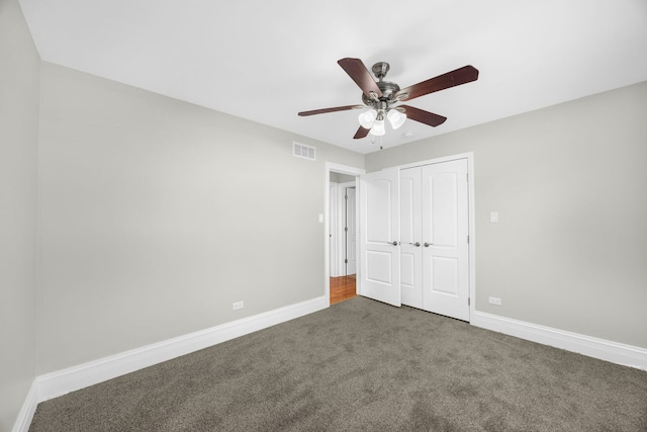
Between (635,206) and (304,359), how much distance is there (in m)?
3.36

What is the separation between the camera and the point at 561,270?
8.43ft

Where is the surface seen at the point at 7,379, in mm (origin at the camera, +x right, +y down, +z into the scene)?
(-1720, 891, 1326)

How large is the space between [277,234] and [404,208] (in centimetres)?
204

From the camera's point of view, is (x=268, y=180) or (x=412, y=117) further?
(x=268, y=180)

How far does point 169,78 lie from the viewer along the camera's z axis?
214cm

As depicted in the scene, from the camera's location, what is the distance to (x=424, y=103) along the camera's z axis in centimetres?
254

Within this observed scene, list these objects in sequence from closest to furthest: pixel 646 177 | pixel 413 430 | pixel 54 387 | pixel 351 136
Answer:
1. pixel 413 430
2. pixel 54 387
3. pixel 646 177
4. pixel 351 136

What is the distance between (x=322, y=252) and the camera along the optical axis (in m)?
3.81

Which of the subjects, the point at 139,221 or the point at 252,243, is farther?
the point at 252,243

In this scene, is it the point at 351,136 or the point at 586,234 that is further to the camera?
the point at 351,136

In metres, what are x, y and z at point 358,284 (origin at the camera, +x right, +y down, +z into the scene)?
(0.64, 1.25, 4.45)

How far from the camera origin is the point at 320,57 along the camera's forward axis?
6.10 feet

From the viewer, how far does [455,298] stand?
3.32 m

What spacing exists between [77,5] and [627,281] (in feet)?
15.4

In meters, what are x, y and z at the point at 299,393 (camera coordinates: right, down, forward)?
(-0.18, 1.36, 1.87)

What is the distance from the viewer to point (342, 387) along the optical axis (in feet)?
6.32

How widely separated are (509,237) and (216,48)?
11.6ft

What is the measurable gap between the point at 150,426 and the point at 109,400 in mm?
527

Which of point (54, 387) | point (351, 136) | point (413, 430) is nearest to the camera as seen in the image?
point (413, 430)

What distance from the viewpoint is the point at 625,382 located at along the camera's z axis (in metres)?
1.97

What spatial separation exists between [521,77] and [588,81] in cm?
67

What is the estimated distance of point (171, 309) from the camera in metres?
2.39
